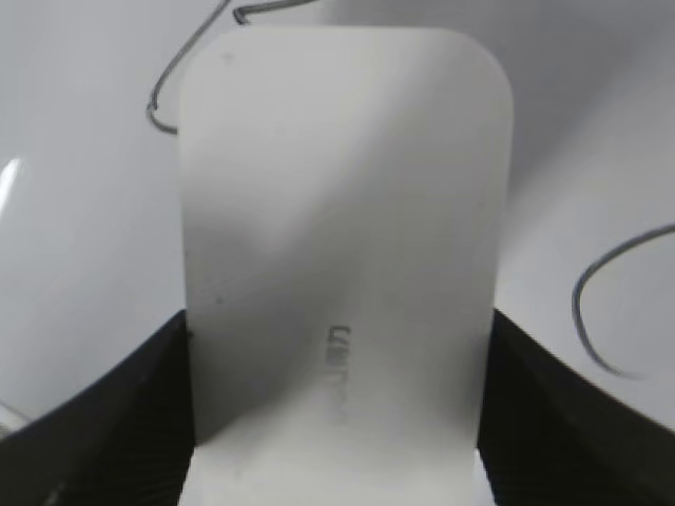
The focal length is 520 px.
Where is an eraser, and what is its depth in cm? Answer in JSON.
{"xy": [343, 242], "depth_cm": 10.5}
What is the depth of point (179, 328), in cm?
10.5
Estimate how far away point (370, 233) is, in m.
0.104
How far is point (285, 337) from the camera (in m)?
0.110
